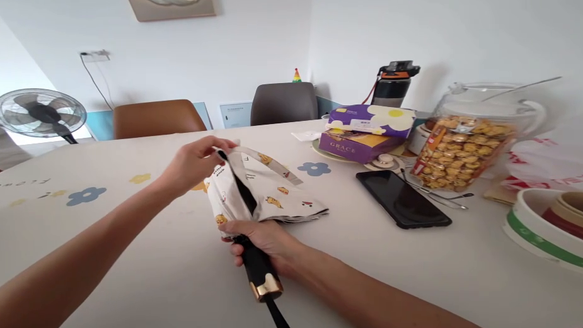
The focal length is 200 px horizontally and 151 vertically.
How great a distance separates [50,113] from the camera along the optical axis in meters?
1.036

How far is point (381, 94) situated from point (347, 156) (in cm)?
31.8

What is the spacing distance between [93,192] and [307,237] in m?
0.507

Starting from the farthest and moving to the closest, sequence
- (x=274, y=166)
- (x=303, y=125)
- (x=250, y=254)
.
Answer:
1. (x=303, y=125)
2. (x=274, y=166)
3. (x=250, y=254)

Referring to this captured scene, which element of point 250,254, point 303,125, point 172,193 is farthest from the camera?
point 303,125

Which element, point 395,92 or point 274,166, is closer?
point 274,166

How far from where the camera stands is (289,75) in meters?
1.578

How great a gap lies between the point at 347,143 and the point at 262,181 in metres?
0.233

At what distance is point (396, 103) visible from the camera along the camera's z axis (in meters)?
0.647

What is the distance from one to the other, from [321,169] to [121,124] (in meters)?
0.942

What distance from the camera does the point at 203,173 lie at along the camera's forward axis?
0.239m

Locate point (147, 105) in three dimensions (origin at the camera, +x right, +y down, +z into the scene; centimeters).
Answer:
(-69.4, -37.3, 82.5)

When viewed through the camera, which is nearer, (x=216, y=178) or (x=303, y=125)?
(x=216, y=178)

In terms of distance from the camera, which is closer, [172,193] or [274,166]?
[172,193]

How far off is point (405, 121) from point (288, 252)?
41.8 cm

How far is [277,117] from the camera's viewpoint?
1.310 m

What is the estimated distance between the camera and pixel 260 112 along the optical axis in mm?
1311

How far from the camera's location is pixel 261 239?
248mm

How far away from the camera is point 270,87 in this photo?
4.055ft

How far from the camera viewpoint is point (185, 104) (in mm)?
920

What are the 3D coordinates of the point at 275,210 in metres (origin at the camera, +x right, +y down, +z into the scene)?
(-0.027, 0.097, 0.314)

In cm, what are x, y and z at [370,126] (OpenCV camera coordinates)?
(18.0, -11.7, 48.9)

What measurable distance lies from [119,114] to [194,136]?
450 millimetres
